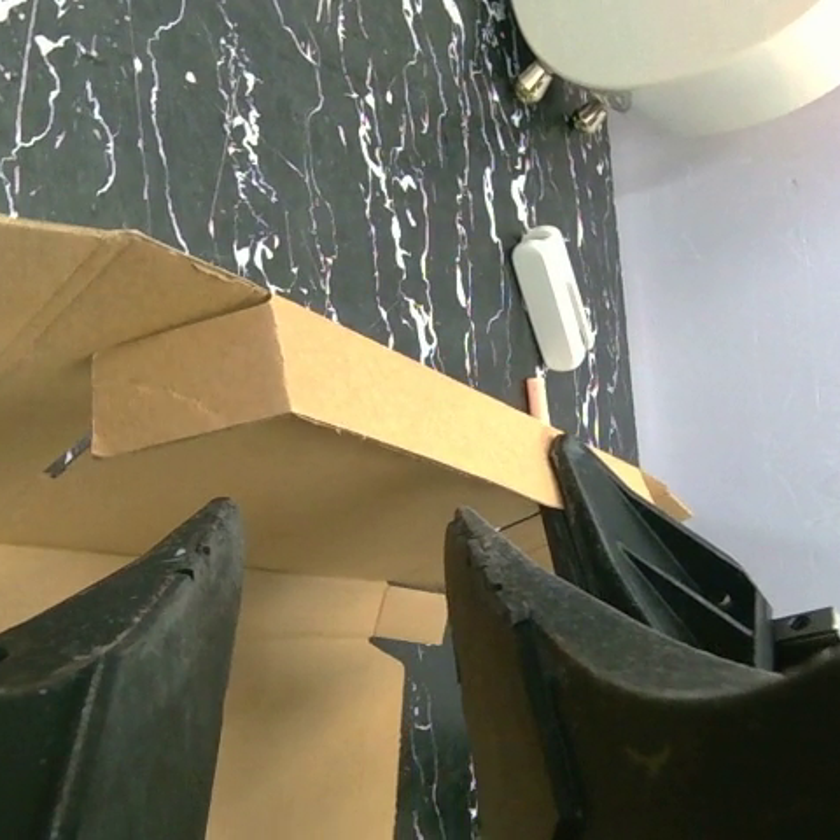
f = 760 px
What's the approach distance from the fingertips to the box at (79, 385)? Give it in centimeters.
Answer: About 2.5 centimeters.
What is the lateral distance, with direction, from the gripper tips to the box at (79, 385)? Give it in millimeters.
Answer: Left 55 millimeters.
